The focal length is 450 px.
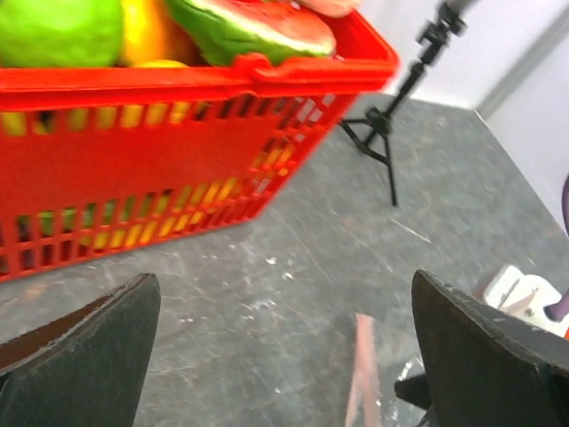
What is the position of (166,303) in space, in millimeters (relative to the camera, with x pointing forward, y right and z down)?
(415, -110, 84)

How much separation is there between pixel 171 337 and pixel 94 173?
175 mm

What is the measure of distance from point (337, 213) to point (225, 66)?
13.03 inches

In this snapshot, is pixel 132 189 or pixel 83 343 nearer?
pixel 83 343

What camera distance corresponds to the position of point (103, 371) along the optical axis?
0.338 feet

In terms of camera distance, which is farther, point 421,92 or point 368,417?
point 421,92

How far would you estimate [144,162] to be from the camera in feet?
1.015

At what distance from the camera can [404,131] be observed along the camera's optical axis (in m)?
0.783

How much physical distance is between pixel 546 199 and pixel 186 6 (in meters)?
0.818

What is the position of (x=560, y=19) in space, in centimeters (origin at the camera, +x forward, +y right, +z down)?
(83.2, 51.6, -36.3)

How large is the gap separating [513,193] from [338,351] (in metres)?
0.531

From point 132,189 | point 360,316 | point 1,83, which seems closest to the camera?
point 1,83

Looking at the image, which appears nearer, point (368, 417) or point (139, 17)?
point (139, 17)

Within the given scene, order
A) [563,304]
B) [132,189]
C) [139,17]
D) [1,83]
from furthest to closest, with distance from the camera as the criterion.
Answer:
[132,189]
[139,17]
[563,304]
[1,83]

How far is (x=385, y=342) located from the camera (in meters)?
0.486

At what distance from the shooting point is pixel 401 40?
78.6 centimetres

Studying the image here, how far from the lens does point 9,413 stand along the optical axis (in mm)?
69

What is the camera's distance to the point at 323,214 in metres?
0.572

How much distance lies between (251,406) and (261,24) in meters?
0.307

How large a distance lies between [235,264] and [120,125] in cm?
23.8

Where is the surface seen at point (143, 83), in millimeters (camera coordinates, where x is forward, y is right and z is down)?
(233, -73, -67)

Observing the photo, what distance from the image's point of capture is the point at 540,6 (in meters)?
0.805

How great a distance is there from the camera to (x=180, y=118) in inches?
11.40
